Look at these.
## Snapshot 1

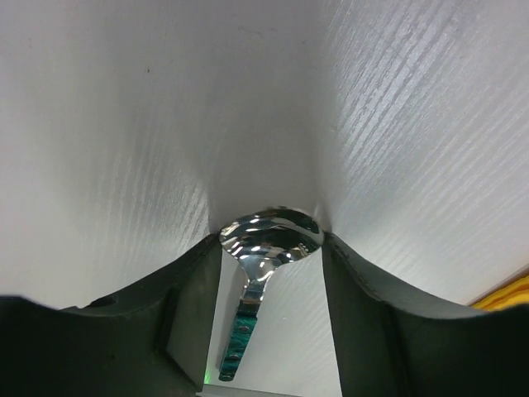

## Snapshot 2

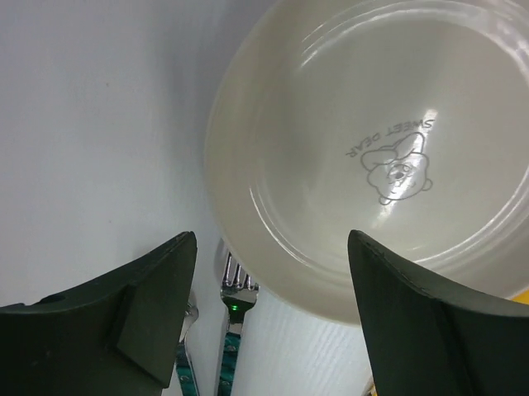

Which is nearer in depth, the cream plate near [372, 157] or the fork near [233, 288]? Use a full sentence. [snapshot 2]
When the cream plate near [372, 157] and the fork near [233, 288] are compared by distance to the camera, the closer is the cream plate.

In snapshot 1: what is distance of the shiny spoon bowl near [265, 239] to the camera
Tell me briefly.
The shiny spoon bowl near [265, 239] sits 13.7cm from the camera.

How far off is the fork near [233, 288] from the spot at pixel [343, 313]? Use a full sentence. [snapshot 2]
The distance of the spot at pixel [343, 313] from the fork near [233, 288] is about 7.3cm.

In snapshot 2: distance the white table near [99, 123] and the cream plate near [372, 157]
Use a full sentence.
The Euclidean distance from the white table near [99, 123] to the cream plate near [372, 157] measures 15.2cm.

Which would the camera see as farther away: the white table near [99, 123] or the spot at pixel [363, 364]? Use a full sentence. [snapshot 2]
Given the white table near [99, 123] and the spot at pixel [363, 364], the farther one from the lens is the spot at pixel [363, 364].

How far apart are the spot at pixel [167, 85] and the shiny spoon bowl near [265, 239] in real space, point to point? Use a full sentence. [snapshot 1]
The estimated distance from the shiny spoon bowl near [265, 239] to the spot at pixel [167, 85] is 7.1cm.

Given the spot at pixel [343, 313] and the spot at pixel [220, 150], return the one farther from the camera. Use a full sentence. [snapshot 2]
Looking at the spot at pixel [343, 313] and the spot at pixel [220, 150], the one further back is the spot at pixel [343, 313].

